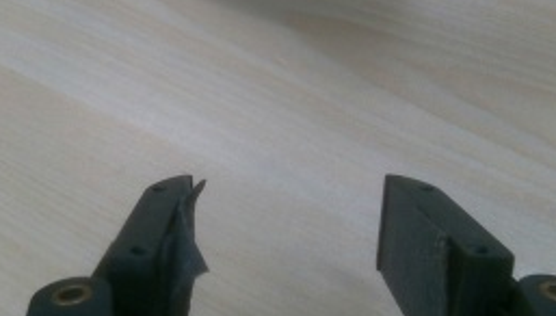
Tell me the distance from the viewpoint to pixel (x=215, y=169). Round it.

16 centimeters

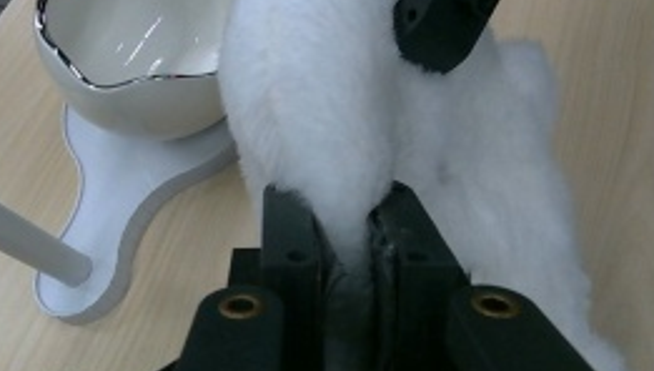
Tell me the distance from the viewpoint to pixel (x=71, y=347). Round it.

30 centimeters

